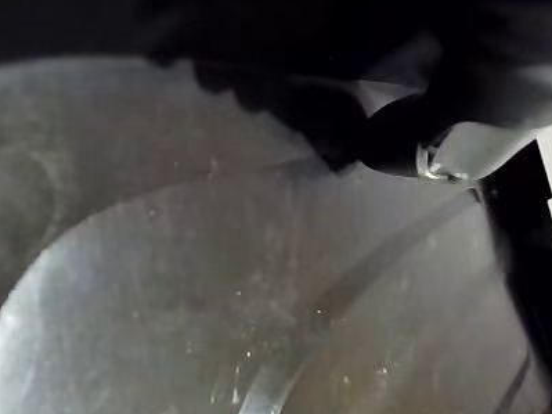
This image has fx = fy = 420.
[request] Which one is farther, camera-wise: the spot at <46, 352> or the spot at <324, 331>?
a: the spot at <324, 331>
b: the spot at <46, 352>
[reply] a
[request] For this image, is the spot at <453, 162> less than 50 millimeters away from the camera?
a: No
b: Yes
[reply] a
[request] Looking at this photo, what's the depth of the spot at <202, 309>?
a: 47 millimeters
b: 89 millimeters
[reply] b
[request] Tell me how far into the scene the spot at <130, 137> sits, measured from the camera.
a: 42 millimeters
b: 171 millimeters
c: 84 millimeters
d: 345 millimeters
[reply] c
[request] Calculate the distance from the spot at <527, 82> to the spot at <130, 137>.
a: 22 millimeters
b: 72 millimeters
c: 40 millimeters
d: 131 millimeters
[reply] b
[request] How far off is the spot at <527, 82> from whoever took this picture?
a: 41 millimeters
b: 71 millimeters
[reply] b
